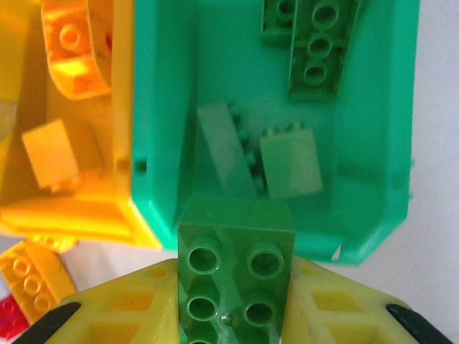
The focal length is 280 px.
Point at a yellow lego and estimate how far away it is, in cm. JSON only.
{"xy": [34, 272], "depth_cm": 21.2}
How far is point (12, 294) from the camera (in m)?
0.21
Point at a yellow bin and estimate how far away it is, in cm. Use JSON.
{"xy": [99, 211], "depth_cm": 18.3}
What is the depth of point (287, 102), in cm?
19.3
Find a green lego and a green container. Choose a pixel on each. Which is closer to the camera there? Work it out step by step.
Green lego: at (237, 243), depth ≈ 7.4 cm
Green container: at (201, 53), depth ≈ 19.9 cm
Depths: 7.4 < 19.9
Closer to the camera: green lego
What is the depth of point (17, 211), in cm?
18.1
